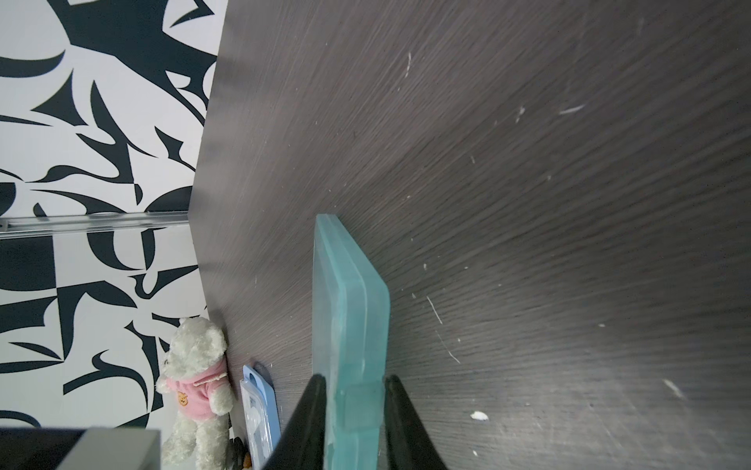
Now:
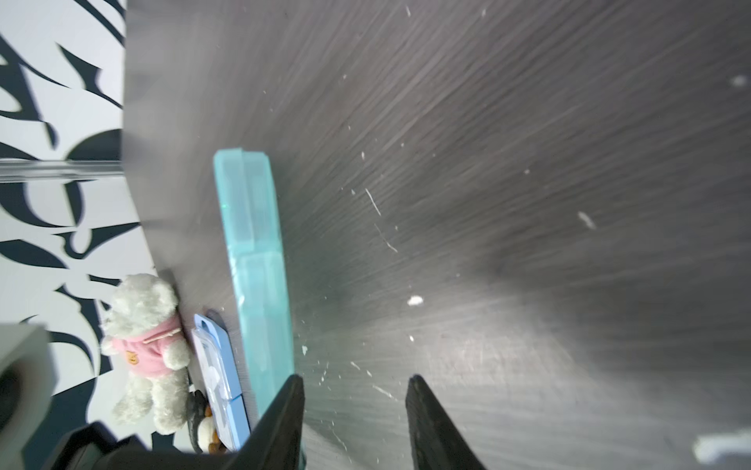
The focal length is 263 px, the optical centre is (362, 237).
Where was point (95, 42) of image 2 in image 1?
[183, 124]
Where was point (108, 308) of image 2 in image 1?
[167, 349]
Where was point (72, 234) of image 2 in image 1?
[143, 276]
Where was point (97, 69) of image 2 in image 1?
[181, 143]
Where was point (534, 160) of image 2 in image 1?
[610, 318]
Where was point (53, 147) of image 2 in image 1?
[138, 202]
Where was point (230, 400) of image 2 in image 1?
hidden
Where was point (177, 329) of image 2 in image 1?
[224, 374]
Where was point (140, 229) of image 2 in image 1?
[197, 271]
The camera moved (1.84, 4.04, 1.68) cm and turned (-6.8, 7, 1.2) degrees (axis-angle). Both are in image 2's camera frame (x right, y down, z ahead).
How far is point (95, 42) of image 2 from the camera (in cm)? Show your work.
Match in image 1: (183, 124)
Lens distortion: small, but non-square pixels can throw off triangulation
Depth by eye ≈ 45.8 cm
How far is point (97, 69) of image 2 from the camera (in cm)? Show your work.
Match in image 1: (181, 143)
Lens distortion: small, but non-square pixels can throw off triangulation
Depth by eye ≈ 50.0 cm
